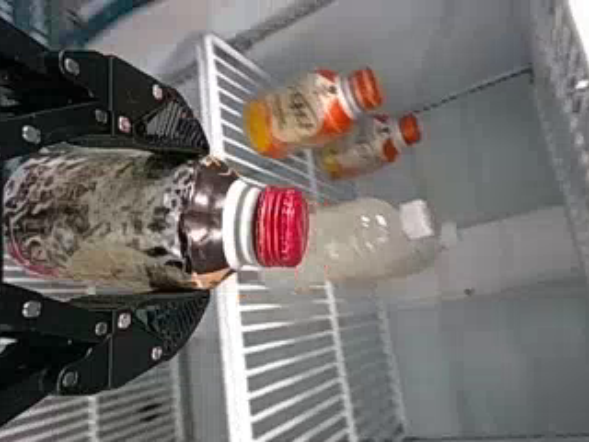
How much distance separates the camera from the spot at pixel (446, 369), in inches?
21.3
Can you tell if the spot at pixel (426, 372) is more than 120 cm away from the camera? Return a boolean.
false
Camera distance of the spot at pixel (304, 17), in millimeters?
392
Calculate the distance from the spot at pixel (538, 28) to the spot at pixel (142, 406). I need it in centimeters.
77.7
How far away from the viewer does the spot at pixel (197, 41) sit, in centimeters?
38.8
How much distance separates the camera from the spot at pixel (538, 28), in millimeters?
365
